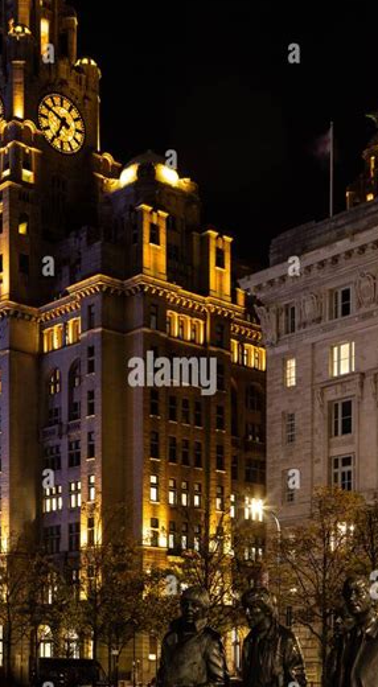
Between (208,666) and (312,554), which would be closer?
(208,666)

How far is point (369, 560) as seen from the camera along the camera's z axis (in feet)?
149

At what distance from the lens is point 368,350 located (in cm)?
6953

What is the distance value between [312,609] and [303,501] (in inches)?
1057

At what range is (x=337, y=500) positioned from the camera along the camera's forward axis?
48333mm

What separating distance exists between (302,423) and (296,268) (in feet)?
29.2

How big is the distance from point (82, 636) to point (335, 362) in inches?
857

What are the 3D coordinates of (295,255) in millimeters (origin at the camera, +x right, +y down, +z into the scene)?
(6208, -5116, 75094)

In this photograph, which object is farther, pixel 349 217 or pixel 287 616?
pixel 349 217

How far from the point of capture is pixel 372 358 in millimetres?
69193

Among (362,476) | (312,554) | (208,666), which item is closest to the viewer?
(208,666)

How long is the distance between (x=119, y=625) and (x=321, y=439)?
55.0 ft

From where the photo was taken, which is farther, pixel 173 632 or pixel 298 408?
pixel 298 408

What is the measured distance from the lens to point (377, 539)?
45.8 m

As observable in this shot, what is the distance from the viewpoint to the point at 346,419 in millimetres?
70563

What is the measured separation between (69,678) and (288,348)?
2612 cm

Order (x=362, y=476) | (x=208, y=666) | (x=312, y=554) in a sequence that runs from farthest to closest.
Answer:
1. (x=362, y=476)
2. (x=312, y=554)
3. (x=208, y=666)

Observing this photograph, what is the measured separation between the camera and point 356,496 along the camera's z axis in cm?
4956

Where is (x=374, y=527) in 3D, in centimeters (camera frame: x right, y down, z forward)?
(660, 654, 4521)

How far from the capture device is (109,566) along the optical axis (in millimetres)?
66671

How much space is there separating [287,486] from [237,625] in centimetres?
2050

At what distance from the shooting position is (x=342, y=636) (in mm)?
11071

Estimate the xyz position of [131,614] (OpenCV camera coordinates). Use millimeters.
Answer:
(-2858, 13507, 62994)
